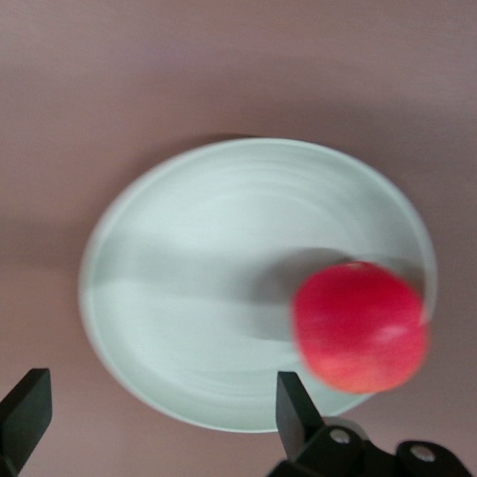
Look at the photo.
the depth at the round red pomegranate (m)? 0.204 meters.
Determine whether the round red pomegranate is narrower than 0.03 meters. No.
